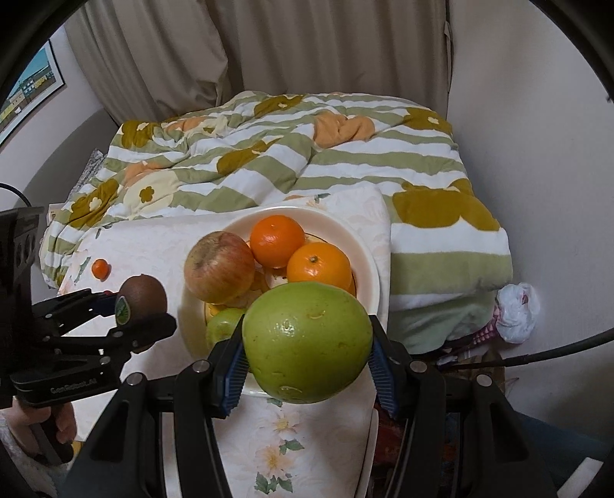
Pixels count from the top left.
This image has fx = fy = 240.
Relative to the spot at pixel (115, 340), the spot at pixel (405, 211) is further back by 32.2 cm.
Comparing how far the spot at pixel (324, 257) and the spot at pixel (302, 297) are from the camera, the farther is the spot at pixel (324, 257).
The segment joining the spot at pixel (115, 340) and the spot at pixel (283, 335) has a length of 11.0 cm.
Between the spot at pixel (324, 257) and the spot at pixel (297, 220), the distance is 8.4 cm.
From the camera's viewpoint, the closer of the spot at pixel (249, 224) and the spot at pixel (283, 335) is the spot at pixel (283, 335).
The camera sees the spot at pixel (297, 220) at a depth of 26.5 cm.
